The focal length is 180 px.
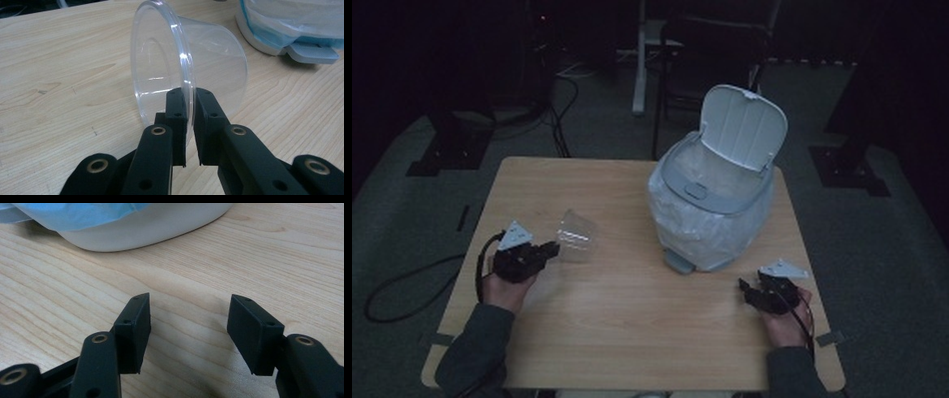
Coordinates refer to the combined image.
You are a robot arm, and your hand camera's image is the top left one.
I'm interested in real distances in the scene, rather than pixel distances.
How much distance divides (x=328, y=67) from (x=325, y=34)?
0.08 m

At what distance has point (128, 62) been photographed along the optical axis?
0.828 ft

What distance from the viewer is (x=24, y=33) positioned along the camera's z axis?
27.3 centimetres

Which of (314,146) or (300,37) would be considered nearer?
(314,146)

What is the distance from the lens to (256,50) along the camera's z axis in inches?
11.81

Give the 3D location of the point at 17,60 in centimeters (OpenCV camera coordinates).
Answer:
(-20.8, -5.0, 23.5)

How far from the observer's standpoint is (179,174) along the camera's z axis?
16.1 cm

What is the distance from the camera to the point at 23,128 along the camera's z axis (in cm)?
17.7

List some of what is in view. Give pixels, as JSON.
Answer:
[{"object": "clear plastic cup", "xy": [191, 69]}]

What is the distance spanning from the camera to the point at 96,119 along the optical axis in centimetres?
19.1

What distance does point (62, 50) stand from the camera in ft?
0.84

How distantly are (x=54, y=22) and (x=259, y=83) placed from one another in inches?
13.65

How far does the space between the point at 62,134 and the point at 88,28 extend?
0.20 metres

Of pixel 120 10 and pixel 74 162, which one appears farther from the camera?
pixel 120 10

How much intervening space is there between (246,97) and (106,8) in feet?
1.01

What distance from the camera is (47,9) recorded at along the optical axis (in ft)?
4.79

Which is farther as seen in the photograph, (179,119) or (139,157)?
(179,119)

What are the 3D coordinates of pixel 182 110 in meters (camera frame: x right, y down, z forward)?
(0.005, 0.006, 0.087)
